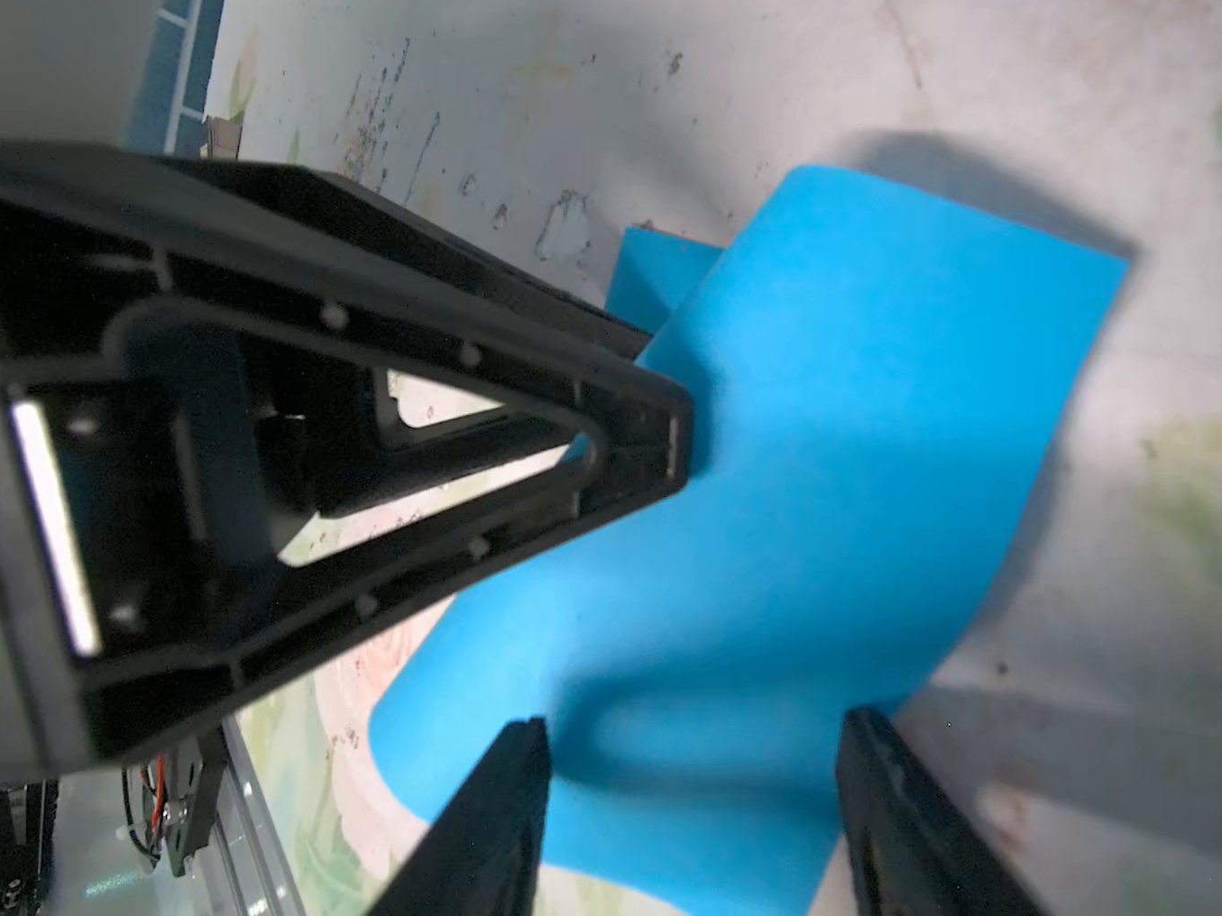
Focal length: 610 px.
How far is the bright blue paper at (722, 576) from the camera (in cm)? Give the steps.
Physical size ~ 12.1 cm
Edge pixels: (559, 865), (937, 199)
Size in the image = sqrt((937 - 559)**2 + (865 - 199)**2) = 766 px
Depth = focal length * physical size / size in the image = 610 * 12.1 / 766 = 9.6 cm
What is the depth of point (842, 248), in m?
0.094
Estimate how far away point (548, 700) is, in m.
0.108
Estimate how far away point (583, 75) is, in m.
0.160
